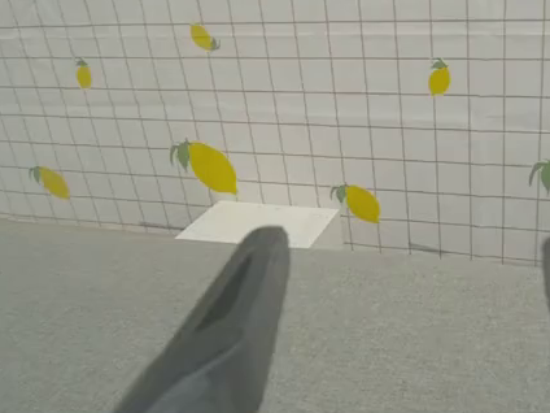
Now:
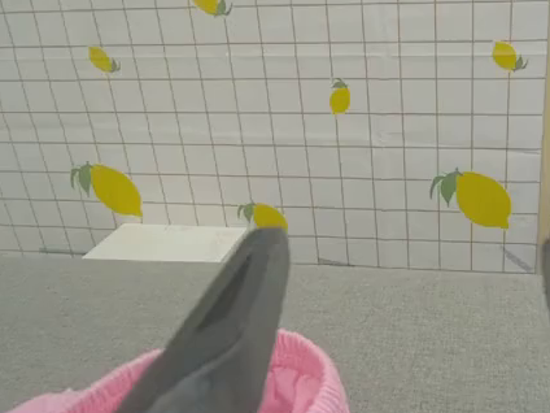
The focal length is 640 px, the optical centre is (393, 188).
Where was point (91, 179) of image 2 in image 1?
[189, 156]
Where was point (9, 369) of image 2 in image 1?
[123, 355]
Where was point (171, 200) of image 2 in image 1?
[266, 179]
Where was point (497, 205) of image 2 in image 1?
out of view
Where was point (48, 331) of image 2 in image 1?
[159, 317]
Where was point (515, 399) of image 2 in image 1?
out of view
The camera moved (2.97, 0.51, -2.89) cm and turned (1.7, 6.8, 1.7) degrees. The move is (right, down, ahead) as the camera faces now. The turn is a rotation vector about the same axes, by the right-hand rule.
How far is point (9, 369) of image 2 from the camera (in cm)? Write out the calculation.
Same point in image 1: (123, 355)
Lens distortion: too large to triangulate
Depth by eye: about 35.0 cm
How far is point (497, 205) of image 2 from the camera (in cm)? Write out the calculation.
Same point in image 1: out of view, so can't triangulate
Depth by eye: about 92.3 cm
